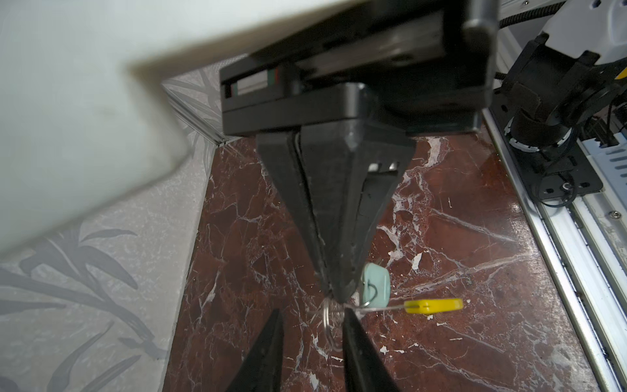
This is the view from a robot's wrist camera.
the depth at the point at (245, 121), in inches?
about 3.5 in
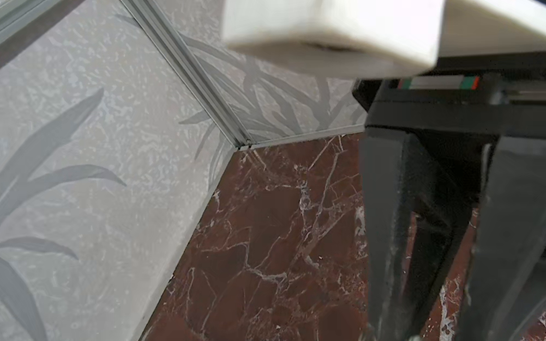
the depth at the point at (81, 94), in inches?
about 25.3 in
